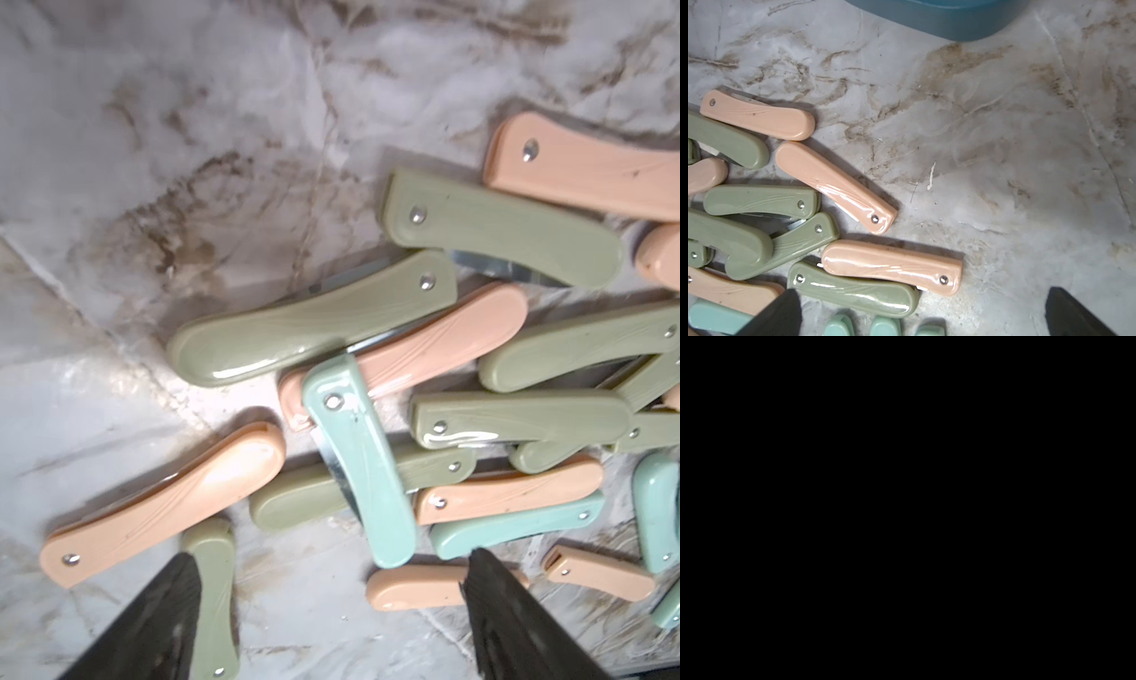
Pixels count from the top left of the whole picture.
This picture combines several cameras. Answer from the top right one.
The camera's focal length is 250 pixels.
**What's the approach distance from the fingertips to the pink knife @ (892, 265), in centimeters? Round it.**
The pink knife @ (892, 265) lies ahead of the gripper tips, along the gripper axis, by 6 cm.

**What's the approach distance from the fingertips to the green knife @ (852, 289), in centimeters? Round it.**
The green knife @ (852, 289) lies ahead of the gripper tips, along the gripper axis, by 5 cm.

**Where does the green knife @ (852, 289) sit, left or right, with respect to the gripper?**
The green knife @ (852, 289) is positioned to the gripper's left.

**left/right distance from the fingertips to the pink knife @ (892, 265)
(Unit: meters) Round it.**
The side offset from the fingertips to the pink knife @ (892, 265) works out to 0.02 m to the left.

